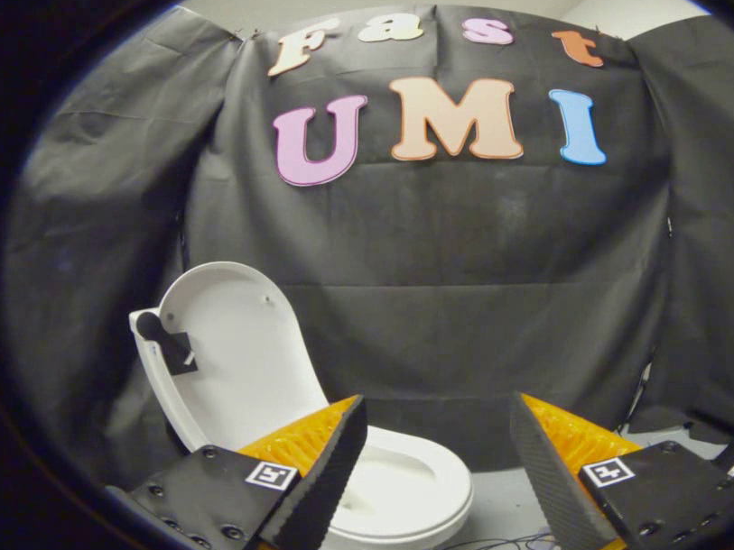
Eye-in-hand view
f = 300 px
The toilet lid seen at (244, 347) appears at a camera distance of 54.8cm.
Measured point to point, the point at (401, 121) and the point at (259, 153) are 46.3cm apart.
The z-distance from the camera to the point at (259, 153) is 84.4cm.
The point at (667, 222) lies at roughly 55.1cm from the camera.
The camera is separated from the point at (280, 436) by 10.6cm.
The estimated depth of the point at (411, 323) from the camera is 75.3cm.
